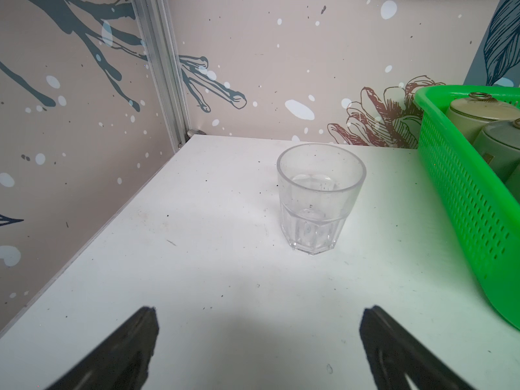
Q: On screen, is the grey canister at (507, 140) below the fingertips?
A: No.
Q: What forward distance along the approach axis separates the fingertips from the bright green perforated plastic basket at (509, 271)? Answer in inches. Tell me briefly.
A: Approximately 2.3 inches.
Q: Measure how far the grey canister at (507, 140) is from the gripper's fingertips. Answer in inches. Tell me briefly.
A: About 12.5 inches straight-line.
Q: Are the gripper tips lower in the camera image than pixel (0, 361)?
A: No.
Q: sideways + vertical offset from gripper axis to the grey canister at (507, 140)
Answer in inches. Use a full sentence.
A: The gripper should go 10.5 inches to the right and 1.1 inches up.
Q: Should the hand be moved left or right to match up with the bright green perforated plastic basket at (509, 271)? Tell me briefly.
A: Right.
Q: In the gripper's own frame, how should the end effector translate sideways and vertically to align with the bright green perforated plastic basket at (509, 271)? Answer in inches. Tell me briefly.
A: Go 7.5 inches to the right and 1.5 inches down.
